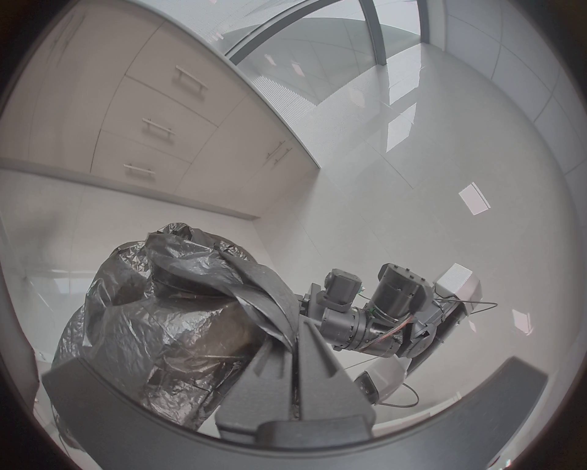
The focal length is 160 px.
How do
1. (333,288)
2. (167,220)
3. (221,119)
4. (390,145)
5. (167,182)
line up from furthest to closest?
(390,145) → (167,220) → (167,182) → (221,119) → (333,288)

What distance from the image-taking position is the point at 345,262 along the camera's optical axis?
41.58 inches

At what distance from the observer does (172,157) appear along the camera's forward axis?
567 millimetres

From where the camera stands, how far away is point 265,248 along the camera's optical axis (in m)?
1.38

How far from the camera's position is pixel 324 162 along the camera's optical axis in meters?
1.18

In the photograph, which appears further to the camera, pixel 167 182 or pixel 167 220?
pixel 167 220

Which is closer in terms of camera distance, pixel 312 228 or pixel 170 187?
pixel 170 187

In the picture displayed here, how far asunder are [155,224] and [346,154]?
133.6 cm

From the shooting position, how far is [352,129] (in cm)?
108.1

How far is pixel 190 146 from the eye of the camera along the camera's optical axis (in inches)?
22.79

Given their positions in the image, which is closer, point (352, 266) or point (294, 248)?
point (352, 266)

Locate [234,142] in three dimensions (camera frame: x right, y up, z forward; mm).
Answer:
(-293, 459, 686)

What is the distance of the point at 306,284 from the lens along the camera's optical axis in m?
1.18

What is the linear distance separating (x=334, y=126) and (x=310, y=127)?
9.28 inches

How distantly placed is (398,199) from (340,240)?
48.7 cm

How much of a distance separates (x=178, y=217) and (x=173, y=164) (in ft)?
1.11

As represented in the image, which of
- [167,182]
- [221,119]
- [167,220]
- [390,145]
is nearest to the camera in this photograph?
[221,119]

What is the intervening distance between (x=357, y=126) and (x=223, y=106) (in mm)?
1036

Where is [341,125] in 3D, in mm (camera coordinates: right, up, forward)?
(402, 923, 1130)

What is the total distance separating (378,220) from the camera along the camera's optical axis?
97.1 centimetres

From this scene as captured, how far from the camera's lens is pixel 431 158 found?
802 mm

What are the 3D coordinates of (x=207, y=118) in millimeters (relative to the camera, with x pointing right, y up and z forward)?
(-358, 489, 515)

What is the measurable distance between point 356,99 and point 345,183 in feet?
2.74
